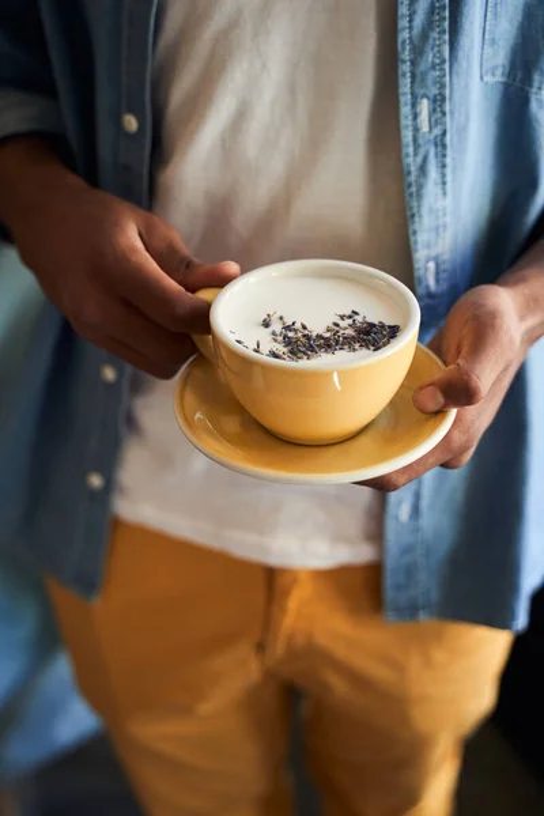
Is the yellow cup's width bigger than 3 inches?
Yes.
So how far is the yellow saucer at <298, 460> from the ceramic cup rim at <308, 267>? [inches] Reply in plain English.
The real-world distance between the yellow saucer at <298, 460> and the ceramic cup rim at <308, 267> is approximately 4.5 inches.
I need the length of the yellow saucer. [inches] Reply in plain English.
The maximum extent of the yellow saucer is roughly 5.5 inches.
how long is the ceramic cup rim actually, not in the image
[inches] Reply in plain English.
The maximum extent of the ceramic cup rim is roughly 4.3 inches.
